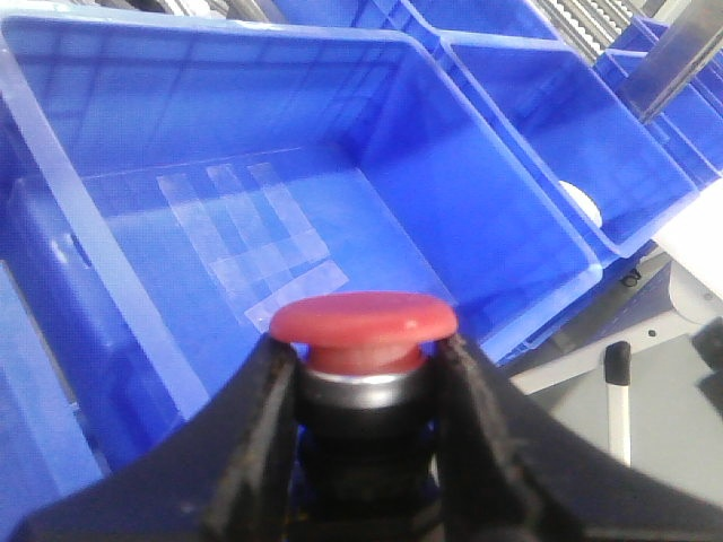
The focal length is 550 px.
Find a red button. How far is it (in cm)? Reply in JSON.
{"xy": [357, 332], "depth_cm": 8.6}
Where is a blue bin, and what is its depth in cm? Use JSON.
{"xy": [215, 172], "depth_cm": 55.4}
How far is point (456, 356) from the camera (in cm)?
8.7
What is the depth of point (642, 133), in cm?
80.8
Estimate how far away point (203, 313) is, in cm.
46.2
